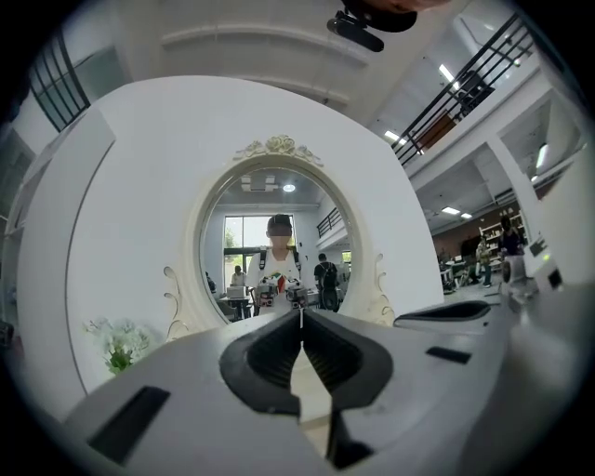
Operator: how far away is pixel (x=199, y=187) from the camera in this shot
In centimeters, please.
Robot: 33.7 cm
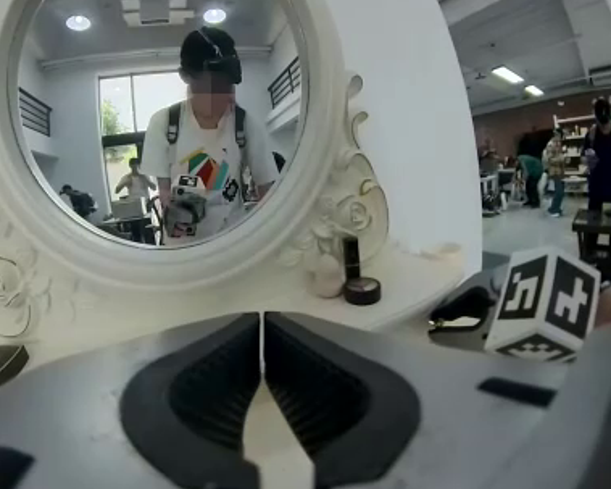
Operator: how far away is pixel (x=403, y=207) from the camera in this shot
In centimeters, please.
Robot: 48.1 cm
